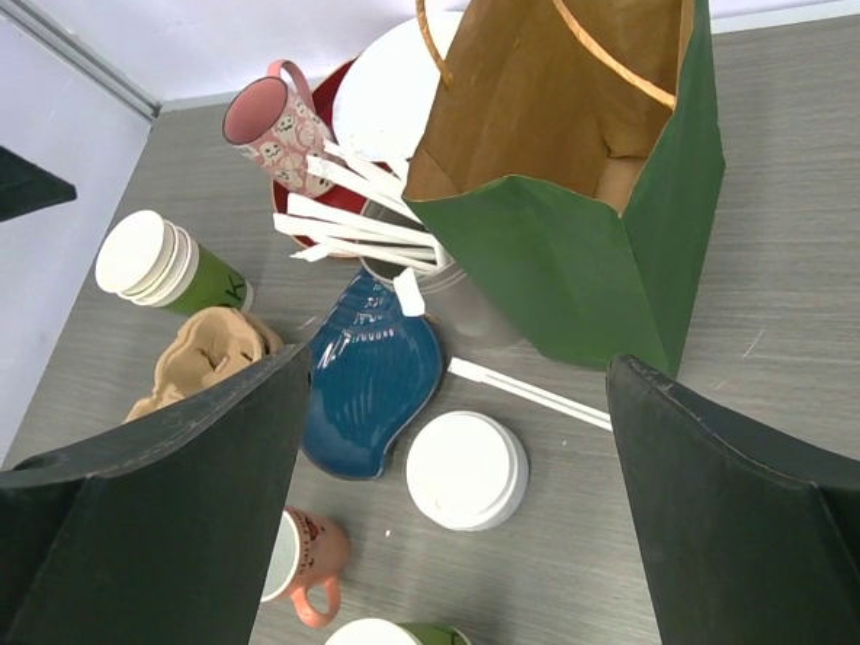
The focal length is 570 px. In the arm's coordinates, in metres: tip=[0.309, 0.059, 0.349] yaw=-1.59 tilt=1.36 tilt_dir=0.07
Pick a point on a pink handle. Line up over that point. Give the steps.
Pink handle: at (311, 616)
Where the gripper would land: (634, 504)
Gap right in the image ≈ -0.234 m
Gap up in the image ≈ -0.076 m
Image right, in the arm's axes = (cos(yaw), sin(yaw)) = (cos(-1.59), sin(-1.59)) = (-0.019, -1.000)
Image up, in the arm's axes = (-sin(yaw), cos(yaw)) = (1.000, -0.019)
Move = gap right · image right + gap up · image up = -0.234 · (-0.019, -1.000) + (-0.076) · (1.000, -0.019) = (-0.072, 0.235) m
Target = tip + move = (0.309, 0.059) + (-0.072, 0.235) = (0.237, 0.294) m
Distance to move = √((-0.072)² + 0.235²) = 0.246 m
Lined up already (within 0.02 m)? 0.246 ≥ 0.02, so no
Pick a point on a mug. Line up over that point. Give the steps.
Mug: at (311, 551)
Where the gripper would land: (634, 504)
Gap right in the image ≈ -0.238 m
Gap up in the image ≈ -0.033 m
Image right, in the arm's axes = (cos(yaw), sin(yaw)) = (cos(-1.59), sin(-1.59)) = (-0.019, -1.000)
Image up, in the arm's axes = (-sin(yaw), cos(yaw)) = (1.000, -0.019)
Move = gap right · image right + gap up · image up = -0.238 · (-0.019, -1.000) + (-0.033) · (1.000, -0.019) = (-0.028, 0.239) m
Target = tip + move = (0.309, 0.059) + (-0.028, 0.239) = (0.281, 0.298) m
Distance to move = √((-0.028)² + 0.239²) = 0.241 m
Lined up already (within 0.02 m)? 0.241 ≥ 0.02, so no
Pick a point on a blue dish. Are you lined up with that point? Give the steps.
Blue dish: at (379, 365)
Where the gripper would land: (634, 504)
Gap right in the image ≈ -0.216 m
Gap up in the image ≈ 0.131 m
Image right, in the arm's axes = (cos(yaw), sin(yaw)) = (cos(-1.59), sin(-1.59)) = (-0.019, -1.000)
Image up, in the arm's axes = (-sin(yaw), cos(yaw)) = (1.000, -0.019)
Move = gap right · image right + gap up · image up = -0.216 · (-0.019, -1.000) + 0.131 · (1.000, -0.019) = (0.135, 0.214) m
Target = tip + move = (0.309, 0.059) + (0.135, 0.214) = (0.444, 0.273) m
Distance to move = √(0.135² + 0.214²) = 0.253 m
Lined up (within 0.02 m)? 0.253 ≥ 0.02, so no
